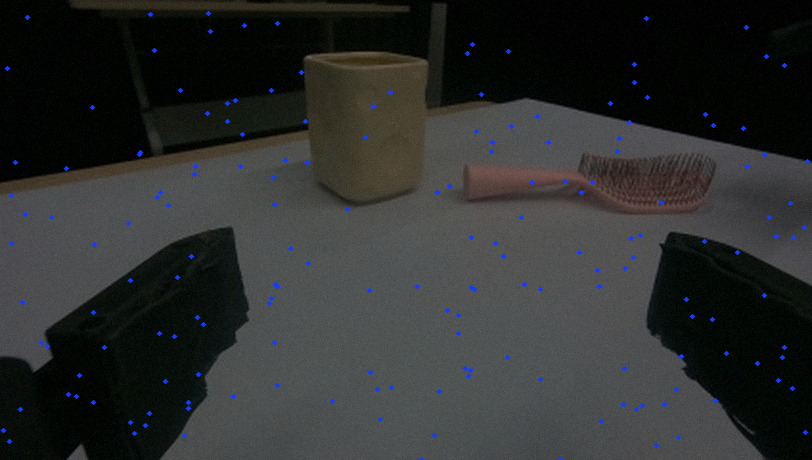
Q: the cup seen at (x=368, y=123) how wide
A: Probably around 96 mm.
